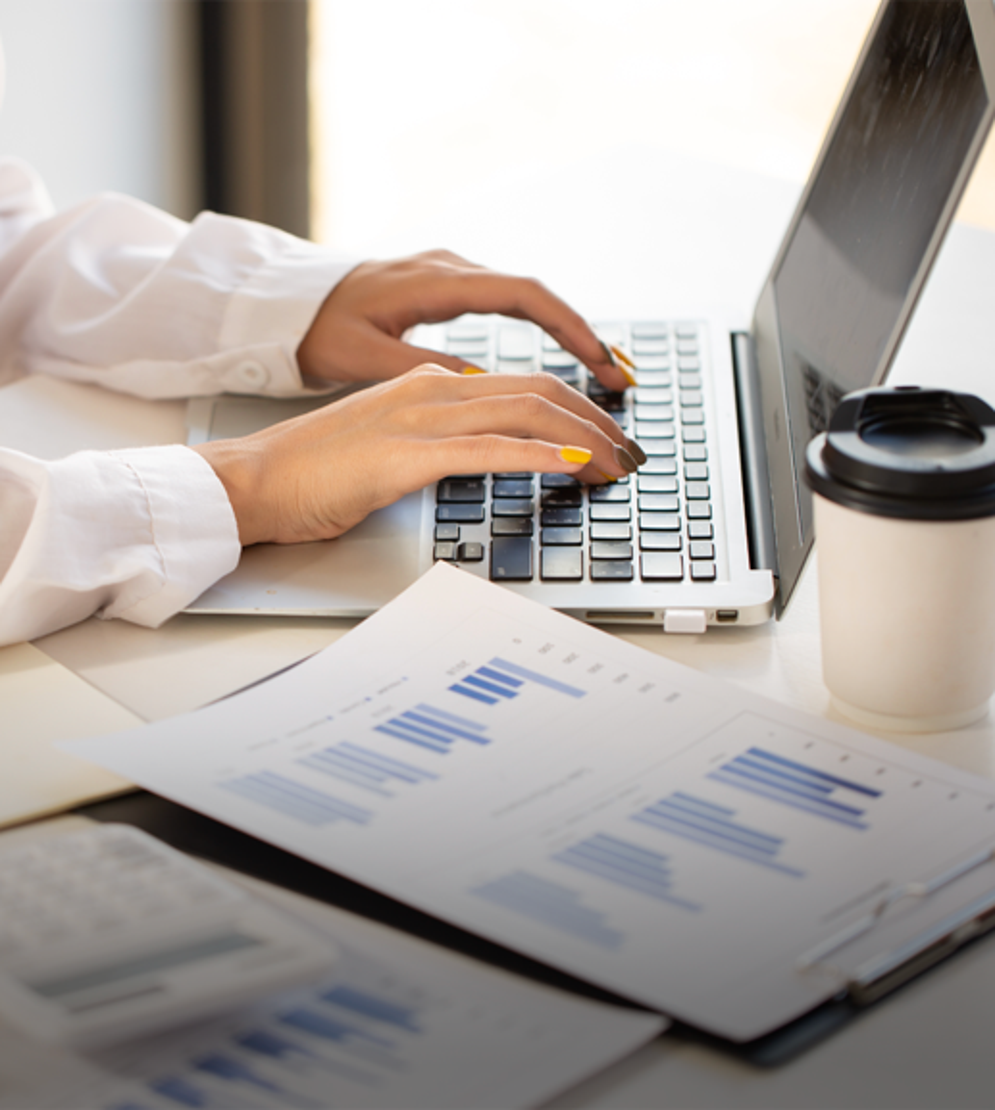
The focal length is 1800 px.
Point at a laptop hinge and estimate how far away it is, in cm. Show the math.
Location: (753, 456)
Edge pixels: (741, 331), (774, 576)
Apparent size = √((774 − 741)² + (576 − 331)²) = 247 px
True size ≈ 10.4 cm
Distance = focal length × true size / apparent size = 1800 × 10.4 / 247 = 75.8 cm
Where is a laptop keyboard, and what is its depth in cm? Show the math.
Location: (574, 510)
Edge pixels: (487, 568), (701, 356)
Apparent size = √((701 − 487)² + (568 − 356)²) = 301 px
True size ≈ 12.0 cm
Distance = focal length × true size / apparent size = 1800 × 12.0 / 301 = 71.8 cm
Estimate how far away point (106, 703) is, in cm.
60.9
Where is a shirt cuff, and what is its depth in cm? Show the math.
Location: (179, 529)
Edge pixels: (168, 618), (185, 447)
Apparent size = √((185 − 168)² + (618 − 447)²) = 172 px
True size ≈ 6.4 cm
Distance = focal length × true size / apparent size = 1800 × 6.4 / 172 = 67.0 cm
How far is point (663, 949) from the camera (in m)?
0.50
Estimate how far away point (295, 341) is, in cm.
83.1
